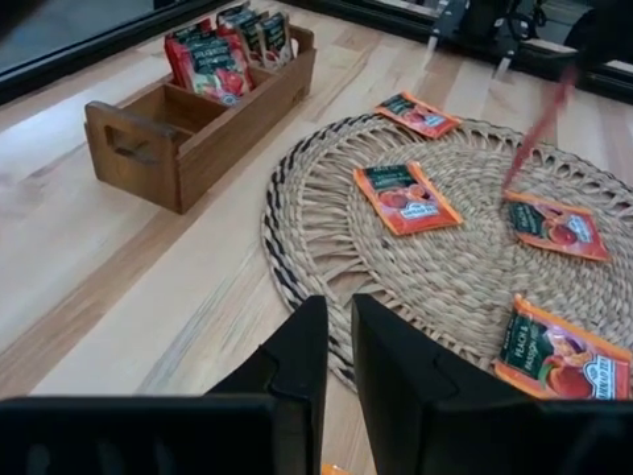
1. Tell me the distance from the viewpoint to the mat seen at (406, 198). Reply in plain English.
The depth is 13.7 inches.
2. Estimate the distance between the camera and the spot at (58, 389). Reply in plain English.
That's 8.1 inches.
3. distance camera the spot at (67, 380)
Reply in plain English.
I'd estimate 8.2 inches.
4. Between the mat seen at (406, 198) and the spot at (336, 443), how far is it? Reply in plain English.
About 7.9 inches, straight-line.
